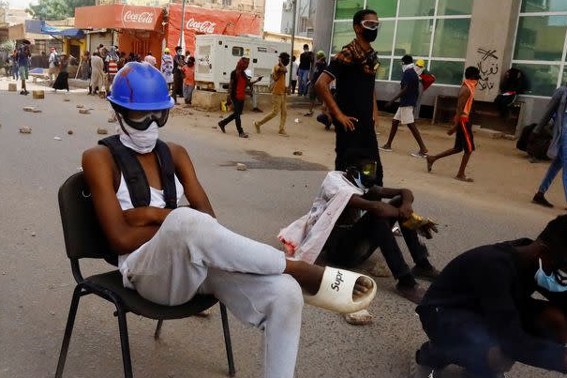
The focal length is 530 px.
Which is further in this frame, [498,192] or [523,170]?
[523,170]

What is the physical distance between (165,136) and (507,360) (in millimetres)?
9346

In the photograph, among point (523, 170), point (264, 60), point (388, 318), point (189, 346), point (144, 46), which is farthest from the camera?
point (144, 46)

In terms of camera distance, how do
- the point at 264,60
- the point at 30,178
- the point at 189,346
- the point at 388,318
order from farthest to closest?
the point at 264,60
the point at 30,178
the point at 388,318
the point at 189,346

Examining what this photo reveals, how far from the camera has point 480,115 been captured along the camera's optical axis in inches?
575

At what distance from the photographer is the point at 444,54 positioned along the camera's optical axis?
50.6ft

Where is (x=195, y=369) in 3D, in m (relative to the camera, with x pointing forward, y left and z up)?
(2.69, 0.45, -0.92)

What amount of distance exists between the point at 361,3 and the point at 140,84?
16.5m

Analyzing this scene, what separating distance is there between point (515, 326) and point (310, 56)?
17.3 metres

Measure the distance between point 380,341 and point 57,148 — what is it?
6799 millimetres

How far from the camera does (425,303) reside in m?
2.71

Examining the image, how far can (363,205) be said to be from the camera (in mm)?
3665

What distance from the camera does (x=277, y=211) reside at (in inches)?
233

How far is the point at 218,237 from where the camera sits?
1924 millimetres

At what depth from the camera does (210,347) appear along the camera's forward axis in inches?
115

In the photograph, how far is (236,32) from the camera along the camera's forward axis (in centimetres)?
2616

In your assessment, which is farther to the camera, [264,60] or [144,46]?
[144,46]

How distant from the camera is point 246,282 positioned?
202 centimetres

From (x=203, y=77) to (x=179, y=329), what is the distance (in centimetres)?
1578

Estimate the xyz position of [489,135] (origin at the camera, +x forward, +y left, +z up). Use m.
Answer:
(13.71, -5.20, 1.36)

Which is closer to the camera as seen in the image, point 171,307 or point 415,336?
point 171,307

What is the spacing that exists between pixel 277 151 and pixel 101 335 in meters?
7.54

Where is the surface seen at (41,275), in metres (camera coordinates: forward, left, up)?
(3.60, 1.69, -0.60)
